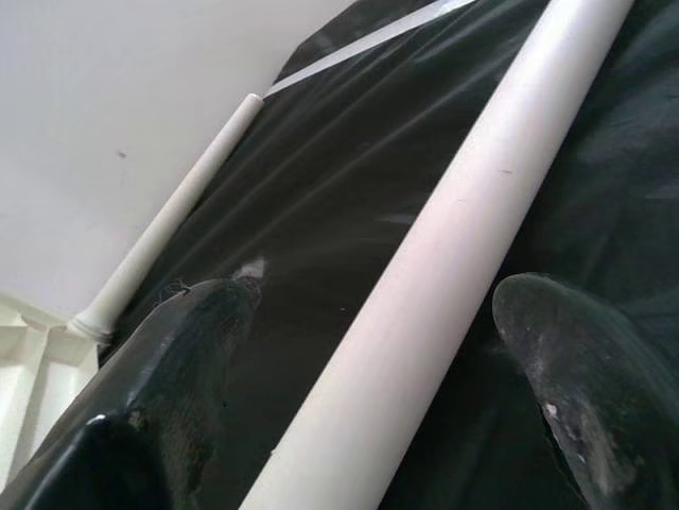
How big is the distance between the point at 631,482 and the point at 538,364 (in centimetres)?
2.6

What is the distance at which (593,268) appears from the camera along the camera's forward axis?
0.465ft

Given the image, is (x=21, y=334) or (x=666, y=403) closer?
(x=666, y=403)

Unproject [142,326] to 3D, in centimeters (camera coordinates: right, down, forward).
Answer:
(-3.2, 1.3, 7.1)

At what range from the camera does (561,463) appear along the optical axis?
0.098 meters

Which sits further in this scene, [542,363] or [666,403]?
[542,363]

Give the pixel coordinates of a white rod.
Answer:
(446, 266)

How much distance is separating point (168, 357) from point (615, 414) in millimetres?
68

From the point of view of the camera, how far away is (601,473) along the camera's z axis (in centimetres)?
6.7

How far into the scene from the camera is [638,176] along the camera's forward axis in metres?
0.150

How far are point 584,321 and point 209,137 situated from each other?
0.731 m

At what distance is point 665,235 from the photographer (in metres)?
0.130

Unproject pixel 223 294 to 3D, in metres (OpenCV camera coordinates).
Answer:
(-0.023, 0.009, 0.083)

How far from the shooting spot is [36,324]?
0.549 meters

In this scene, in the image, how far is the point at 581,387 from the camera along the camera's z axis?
0.071m

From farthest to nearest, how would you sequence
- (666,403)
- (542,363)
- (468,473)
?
(468,473)
(542,363)
(666,403)

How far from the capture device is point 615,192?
0.502ft
